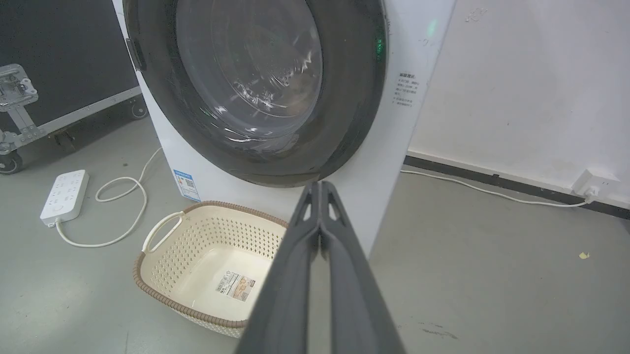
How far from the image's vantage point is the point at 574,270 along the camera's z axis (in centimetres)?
65.4

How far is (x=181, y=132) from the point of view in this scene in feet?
1.79

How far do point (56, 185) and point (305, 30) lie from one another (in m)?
1.02

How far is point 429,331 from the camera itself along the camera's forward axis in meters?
0.53

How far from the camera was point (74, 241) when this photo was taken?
2.190ft

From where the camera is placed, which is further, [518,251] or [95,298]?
[518,251]

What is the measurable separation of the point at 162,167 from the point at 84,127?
0.65 metres

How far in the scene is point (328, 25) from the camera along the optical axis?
0.32 metres

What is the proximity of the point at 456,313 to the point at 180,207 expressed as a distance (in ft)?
2.76

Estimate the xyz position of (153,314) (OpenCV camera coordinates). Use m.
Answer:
(-0.361, 0.317, 0.531)

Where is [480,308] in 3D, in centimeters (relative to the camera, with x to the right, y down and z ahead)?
(41.2, 32.7, 57.4)

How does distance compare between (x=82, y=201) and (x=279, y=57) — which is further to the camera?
(x=82, y=201)

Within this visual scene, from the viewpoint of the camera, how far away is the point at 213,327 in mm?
439

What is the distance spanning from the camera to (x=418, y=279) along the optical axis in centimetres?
63.1

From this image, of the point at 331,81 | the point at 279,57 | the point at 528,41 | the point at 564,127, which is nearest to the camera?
the point at 331,81

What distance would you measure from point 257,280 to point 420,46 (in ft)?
1.94

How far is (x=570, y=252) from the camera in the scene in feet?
2.30

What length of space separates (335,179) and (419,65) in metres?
0.26

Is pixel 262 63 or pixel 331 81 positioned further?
pixel 262 63

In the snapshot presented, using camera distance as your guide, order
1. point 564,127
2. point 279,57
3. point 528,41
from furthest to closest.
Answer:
point 564,127 > point 528,41 > point 279,57

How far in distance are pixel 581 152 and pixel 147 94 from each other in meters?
1.33

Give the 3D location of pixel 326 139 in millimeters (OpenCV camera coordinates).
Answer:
(22, -60, 401)

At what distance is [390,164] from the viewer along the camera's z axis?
1.421 feet
